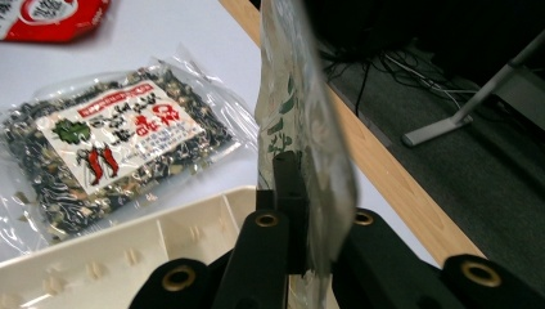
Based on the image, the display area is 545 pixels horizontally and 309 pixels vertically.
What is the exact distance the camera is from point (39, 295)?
19.0cm

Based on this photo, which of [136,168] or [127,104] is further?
[127,104]

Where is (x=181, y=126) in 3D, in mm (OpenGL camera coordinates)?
(-94, 29, -292)

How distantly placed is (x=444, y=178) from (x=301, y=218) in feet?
4.697

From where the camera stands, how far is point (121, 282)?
20.9 centimetres

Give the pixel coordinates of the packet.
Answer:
(302, 121)

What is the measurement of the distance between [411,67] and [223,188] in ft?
6.091

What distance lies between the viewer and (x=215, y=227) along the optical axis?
240mm

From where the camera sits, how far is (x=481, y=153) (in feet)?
4.654

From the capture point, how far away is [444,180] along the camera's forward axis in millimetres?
1265

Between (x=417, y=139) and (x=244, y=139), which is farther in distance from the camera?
(x=417, y=139)

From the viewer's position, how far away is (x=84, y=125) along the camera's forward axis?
267 millimetres

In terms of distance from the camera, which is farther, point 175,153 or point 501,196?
point 501,196

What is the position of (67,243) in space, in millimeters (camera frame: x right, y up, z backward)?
(-128, -56, -174)

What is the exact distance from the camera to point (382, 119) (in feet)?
4.726

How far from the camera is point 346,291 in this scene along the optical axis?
0.064 m

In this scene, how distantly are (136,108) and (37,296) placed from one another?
0.588 feet

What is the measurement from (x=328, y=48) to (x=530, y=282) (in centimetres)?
142.8
